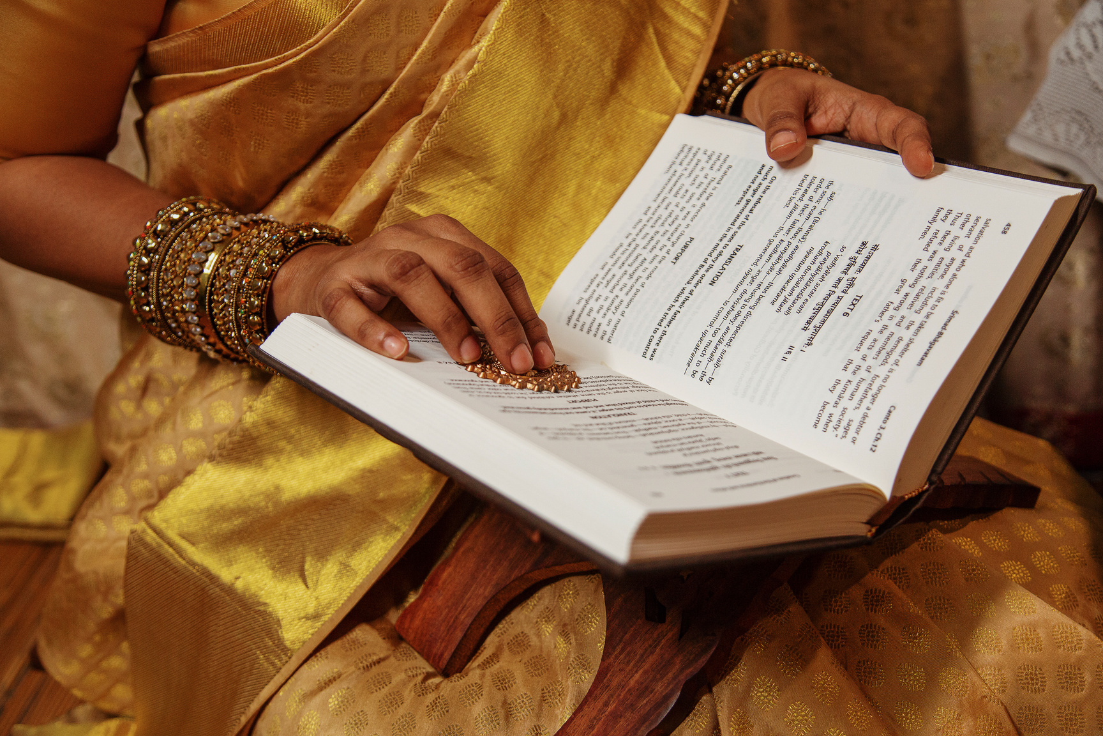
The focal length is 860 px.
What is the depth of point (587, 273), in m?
0.41
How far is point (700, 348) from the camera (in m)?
0.35
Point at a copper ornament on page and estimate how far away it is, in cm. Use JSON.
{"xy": [523, 379], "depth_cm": 33.0}
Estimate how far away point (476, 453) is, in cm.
27.2
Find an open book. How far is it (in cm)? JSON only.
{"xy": [737, 353], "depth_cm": 34.7}
